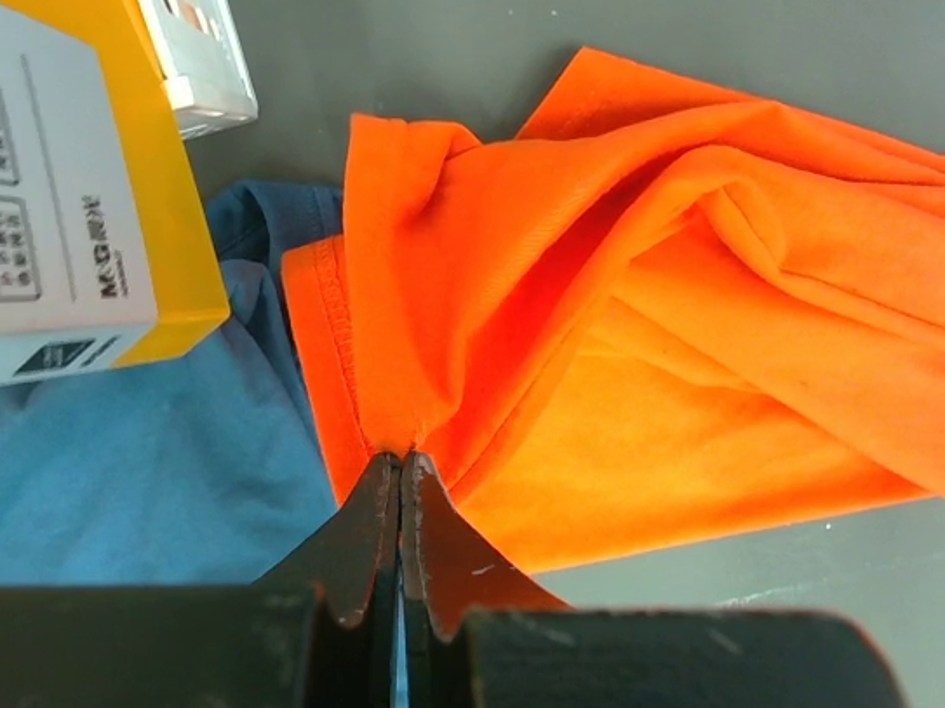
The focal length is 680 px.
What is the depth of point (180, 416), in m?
0.244
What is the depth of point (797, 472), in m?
0.280
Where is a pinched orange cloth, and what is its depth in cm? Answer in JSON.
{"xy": [650, 320], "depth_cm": 24.0}
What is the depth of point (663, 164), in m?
0.212
